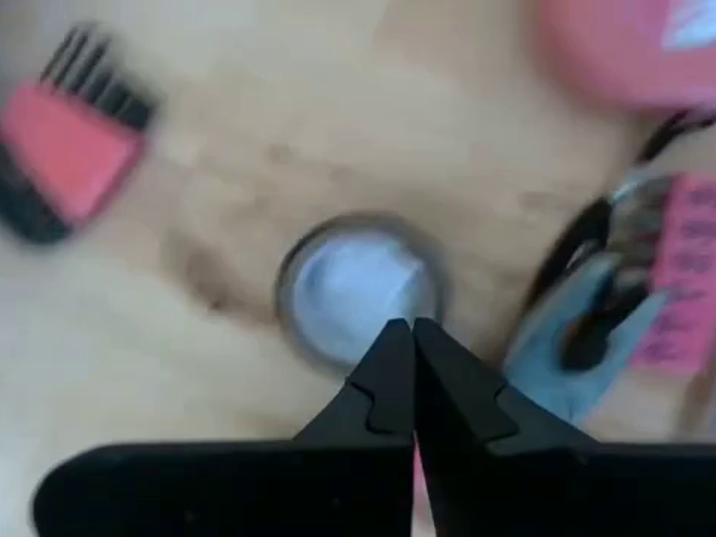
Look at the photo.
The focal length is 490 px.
Kindly provide the distance between the spot at pixel (67, 69) and the spot at pixel (630, 123). Measure in millimeters. Leave out the unit. 158
please estimate depth for the spot at pixel (572, 266)
Measure in millimeters. Leave out the unit. 128
Distance of the spot at pixel (710, 352) from camera < 200 mm? yes
